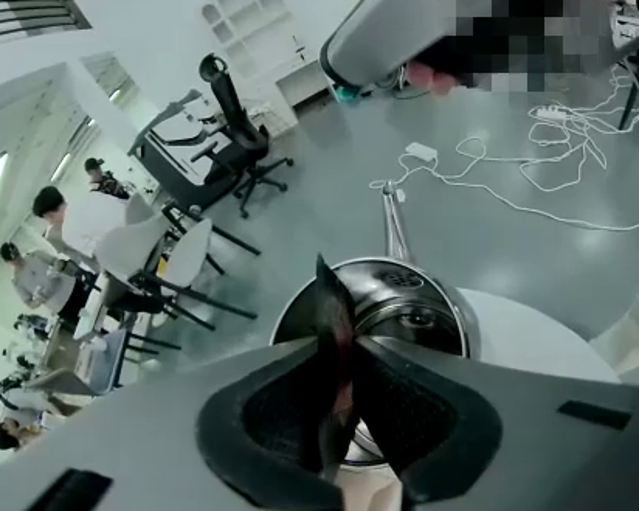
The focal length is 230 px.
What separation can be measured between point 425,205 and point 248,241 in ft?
4.686

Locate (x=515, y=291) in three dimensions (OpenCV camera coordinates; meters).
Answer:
(0.792, 0.172, 0.779)

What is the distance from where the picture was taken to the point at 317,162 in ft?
7.081

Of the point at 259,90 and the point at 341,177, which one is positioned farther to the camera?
the point at 259,90

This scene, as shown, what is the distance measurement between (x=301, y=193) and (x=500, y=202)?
4.954 feet

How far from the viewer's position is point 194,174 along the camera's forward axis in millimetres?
2560

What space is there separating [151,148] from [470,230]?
308.0 cm

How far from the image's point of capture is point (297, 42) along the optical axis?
2.563 metres

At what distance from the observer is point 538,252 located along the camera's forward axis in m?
0.773

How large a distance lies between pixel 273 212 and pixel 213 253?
0.717m

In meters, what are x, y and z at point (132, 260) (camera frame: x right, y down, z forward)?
(-1.090, 0.056, 1.207)

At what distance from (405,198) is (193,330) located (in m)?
1.820

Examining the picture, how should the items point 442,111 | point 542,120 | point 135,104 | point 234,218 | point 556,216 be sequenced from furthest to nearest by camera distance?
point 135,104
point 234,218
point 442,111
point 542,120
point 556,216

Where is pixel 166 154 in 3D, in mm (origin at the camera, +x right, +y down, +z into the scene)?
(-1762, -1084, 2293)

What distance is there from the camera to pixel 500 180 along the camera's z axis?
102.8 centimetres

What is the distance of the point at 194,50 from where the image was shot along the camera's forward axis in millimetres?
2430

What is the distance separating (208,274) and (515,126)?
267.0 centimetres

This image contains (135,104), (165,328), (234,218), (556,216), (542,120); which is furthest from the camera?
(135,104)

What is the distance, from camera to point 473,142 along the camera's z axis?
1.271m

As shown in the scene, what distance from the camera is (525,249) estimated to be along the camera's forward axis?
821 mm

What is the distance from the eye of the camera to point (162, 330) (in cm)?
195.1

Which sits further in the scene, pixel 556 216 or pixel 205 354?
pixel 205 354

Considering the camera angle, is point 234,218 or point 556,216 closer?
point 556,216
